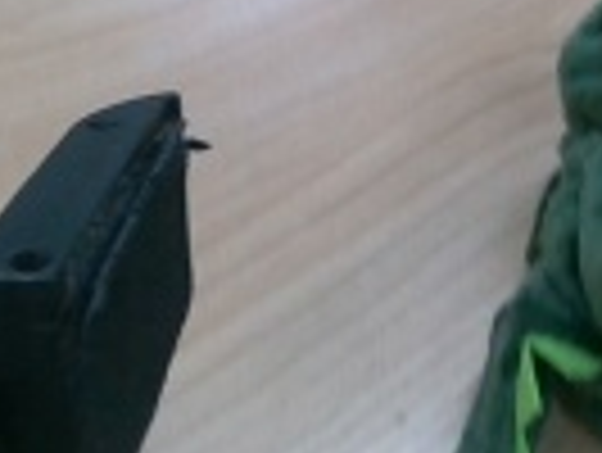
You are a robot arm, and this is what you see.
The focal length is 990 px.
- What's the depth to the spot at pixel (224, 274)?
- Close to 25.2 centimetres.
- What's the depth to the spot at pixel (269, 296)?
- Close to 24.8 centimetres.
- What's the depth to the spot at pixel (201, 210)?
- Close to 26.3 centimetres.
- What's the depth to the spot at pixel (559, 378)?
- Close to 22.2 centimetres.
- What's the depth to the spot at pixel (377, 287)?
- Close to 25.0 centimetres.
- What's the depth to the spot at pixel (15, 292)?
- Close to 7.1 centimetres.
